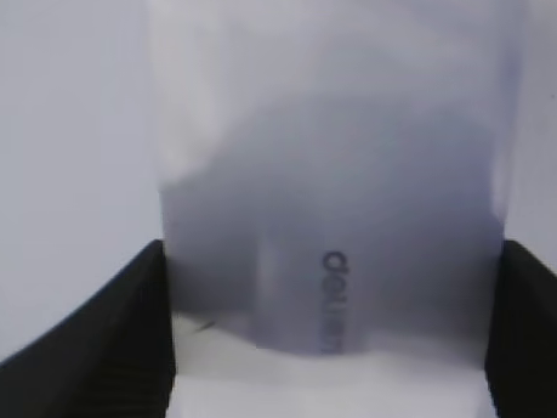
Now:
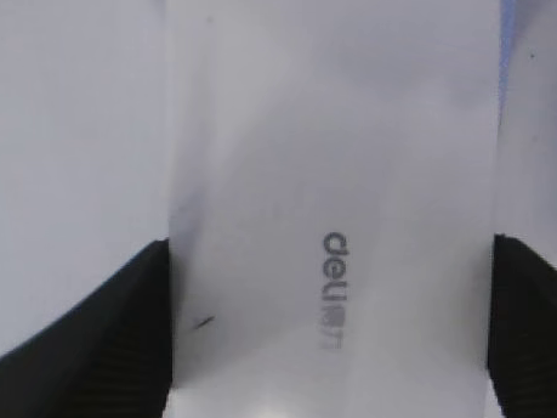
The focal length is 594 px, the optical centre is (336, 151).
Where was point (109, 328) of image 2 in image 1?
on the gripper
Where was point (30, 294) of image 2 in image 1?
[24, 140]
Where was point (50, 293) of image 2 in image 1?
[36, 139]
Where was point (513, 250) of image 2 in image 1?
on the gripper
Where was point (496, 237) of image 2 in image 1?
on the gripper
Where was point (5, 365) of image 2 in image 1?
on the gripper
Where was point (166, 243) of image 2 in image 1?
on the gripper
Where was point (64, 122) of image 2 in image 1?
[53, 36]
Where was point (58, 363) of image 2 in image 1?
on the gripper
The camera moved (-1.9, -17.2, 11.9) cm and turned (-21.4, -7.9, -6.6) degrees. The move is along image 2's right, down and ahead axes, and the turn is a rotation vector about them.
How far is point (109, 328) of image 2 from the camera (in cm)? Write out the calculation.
Same point in image 1: it moves with the camera, so can't triangulate
Estimated depth: about 8.6 cm
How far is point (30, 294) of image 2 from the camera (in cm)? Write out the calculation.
Same point in image 1: (24, 140)
Lens distortion: small
Corrected for the turn = (24, 140) rotated by (21.4, 7.9, 6.6) degrees = (116, -120)
Shift in y = -120 - 294 = -414 px
Pixels from centre = -120 - 151 = -271 px
Depth = (focal length * move down - pixels from centre * move ahead) / shift = (594 * (-17.2) - (-271) * 11.9) / (-414) = (-10216.8 - (-3224.9)) / (-414) = -6991.9 / (-414) = 16.9 cm
